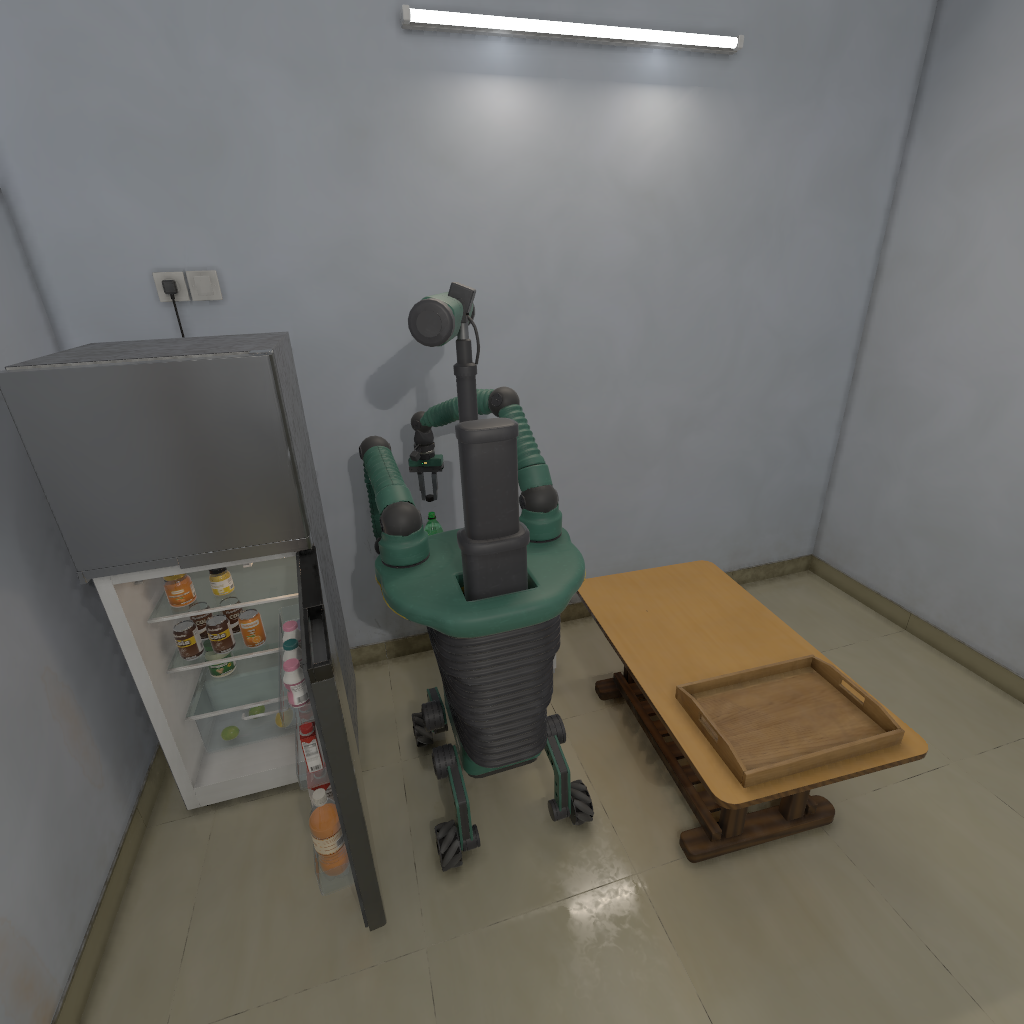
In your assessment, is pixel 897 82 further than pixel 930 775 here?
Yes

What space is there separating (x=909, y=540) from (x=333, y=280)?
261.5cm

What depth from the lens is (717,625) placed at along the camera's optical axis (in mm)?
1835

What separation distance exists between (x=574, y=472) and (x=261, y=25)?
173.7cm

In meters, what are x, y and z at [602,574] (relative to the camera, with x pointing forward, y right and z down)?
(2.584, 0.437, 0.301)

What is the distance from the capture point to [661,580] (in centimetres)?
210.8

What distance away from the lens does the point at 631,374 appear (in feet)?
7.283

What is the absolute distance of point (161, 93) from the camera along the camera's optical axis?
4.858 ft

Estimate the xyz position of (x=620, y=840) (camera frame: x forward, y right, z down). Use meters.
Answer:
(1.613, 0.327, 0.989)

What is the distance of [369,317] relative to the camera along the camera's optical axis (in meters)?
1.851

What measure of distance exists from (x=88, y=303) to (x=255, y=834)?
170.0 cm

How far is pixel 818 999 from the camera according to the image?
4.105 ft

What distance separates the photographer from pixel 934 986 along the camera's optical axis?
126.7cm

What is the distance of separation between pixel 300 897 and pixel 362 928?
0.210 m

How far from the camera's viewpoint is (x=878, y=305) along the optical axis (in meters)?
2.382

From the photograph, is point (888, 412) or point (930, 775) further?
point (888, 412)

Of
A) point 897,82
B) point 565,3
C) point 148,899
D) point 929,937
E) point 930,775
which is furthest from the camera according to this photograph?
point 897,82

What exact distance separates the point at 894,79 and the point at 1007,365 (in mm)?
1183

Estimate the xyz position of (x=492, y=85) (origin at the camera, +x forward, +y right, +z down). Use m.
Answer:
(1.694, -0.062, -1.349)

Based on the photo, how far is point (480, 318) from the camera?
1.959 m

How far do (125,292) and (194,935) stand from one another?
1.829 metres

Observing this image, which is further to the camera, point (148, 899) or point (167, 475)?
point (148, 899)

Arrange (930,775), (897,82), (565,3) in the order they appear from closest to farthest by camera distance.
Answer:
(565,3) → (930,775) → (897,82)
